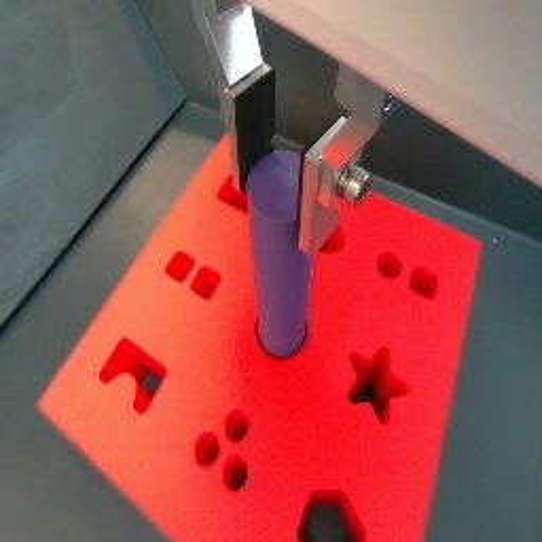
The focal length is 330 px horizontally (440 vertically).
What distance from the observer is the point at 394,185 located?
0.339 m

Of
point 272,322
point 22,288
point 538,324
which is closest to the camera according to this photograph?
point 272,322

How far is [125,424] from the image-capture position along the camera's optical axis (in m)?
0.203

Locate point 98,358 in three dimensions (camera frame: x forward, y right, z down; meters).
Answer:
(0.224, -0.113, 0.045)

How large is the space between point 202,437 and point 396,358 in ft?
0.417

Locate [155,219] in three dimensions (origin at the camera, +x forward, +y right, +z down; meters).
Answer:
(0.340, -0.113, -0.040)

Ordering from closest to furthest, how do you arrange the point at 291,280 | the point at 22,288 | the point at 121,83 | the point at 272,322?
the point at 291,280 → the point at 272,322 → the point at 22,288 → the point at 121,83

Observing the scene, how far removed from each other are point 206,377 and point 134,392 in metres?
0.047

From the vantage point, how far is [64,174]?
334 millimetres

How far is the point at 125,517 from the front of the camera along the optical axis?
0.223 meters

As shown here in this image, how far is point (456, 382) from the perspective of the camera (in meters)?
0.249

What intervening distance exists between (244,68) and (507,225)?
0.292 meters

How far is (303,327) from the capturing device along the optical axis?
8.14 inches

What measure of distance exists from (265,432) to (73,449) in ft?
0.509

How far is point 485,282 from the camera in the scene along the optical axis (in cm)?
28.4

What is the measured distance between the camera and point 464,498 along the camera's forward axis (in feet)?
0.708

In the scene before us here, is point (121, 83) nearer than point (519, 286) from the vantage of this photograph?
No

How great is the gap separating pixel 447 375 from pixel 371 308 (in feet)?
0.181

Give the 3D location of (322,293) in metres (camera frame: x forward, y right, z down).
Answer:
(0.235, 0.041, 0.012)

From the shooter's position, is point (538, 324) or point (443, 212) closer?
point (538, 324)

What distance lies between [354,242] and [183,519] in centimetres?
17.9

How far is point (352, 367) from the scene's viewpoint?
0.222m
